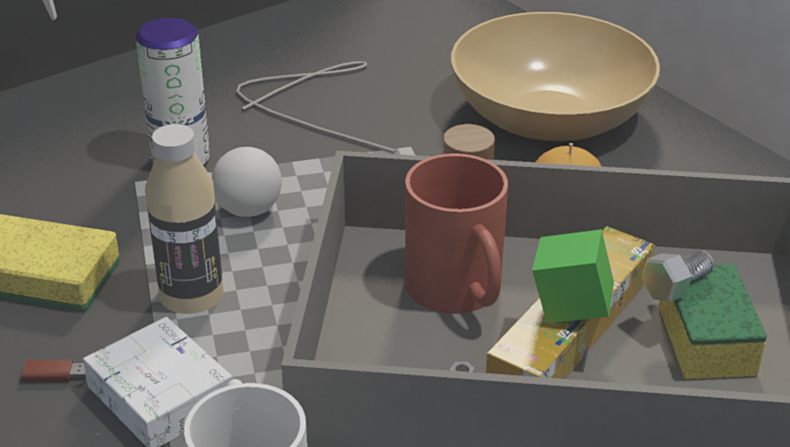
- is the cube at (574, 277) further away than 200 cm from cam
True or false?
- False
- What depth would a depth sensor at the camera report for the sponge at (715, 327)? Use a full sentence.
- The distance between the lens and the sponge at (715, 327) is 93.2 cm.
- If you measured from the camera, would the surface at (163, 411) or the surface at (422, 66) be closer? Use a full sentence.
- Between the surface at (163, 411) and the surface at (422, 66), the one more in the foreground is the surface at (163, 411).
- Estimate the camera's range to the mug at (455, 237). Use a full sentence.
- The depth at the mug at (455, 237) is 96.0 cm.
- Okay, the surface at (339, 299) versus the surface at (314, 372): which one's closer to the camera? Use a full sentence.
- In the depth comparison of the surface at (339, 299) and the surface at (314, 372), the closer one is the surface at (314, 372).
